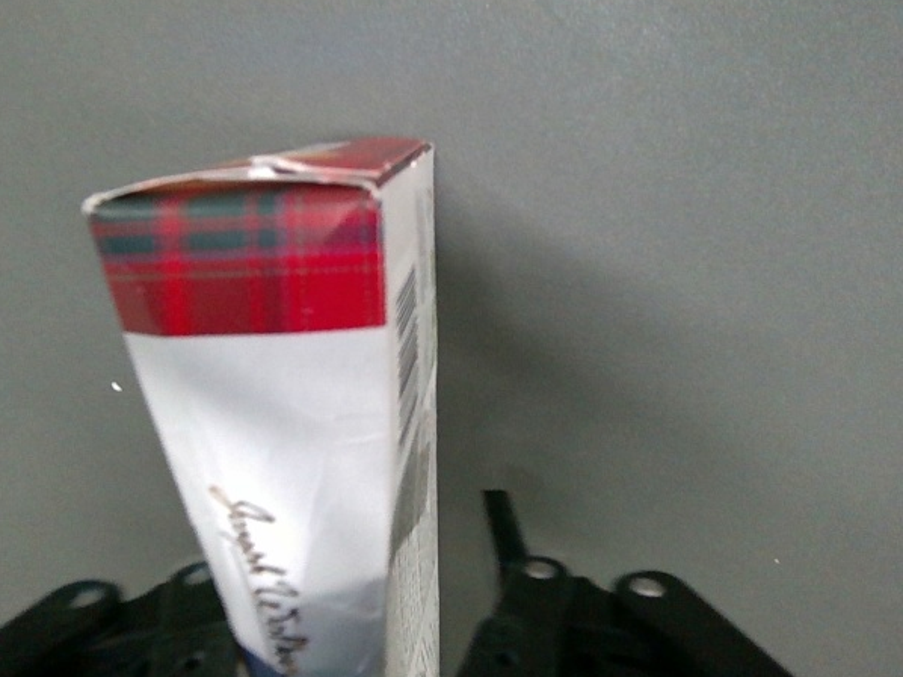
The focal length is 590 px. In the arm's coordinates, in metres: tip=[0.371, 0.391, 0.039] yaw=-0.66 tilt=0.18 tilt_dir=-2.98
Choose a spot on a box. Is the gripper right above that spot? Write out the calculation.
Box: at (271, 277)
Spot straight below the gripper: (403, 439)
Error right in the image ≈ -0.001 m
Error up in the image ≈ 0.080 m
Image right, in the arm's axes = (cos(yaw), sin(yaw)) = (cos(-0.66), sin(-0.66)) = (0.790, -0.613)
Image up, in the arm's axes = (-sin(yaw), cos(yaw)) = (0.613, 0.790)
Move = error right × image right + error up × image up = -0.001 × (0.790, -0.613) + 0.080 × (0.613, 0.790) = (0.048, 0.064) m
Target = tip + move = (0.371, 0.391) + (0.048, 0.064) = (0.419, 0.455) m
Length of the move = √(0.048² + 0.064²) = 0.080 m
Lined up (within 0.02 m)? 0.080 ≥ 0.02, so no
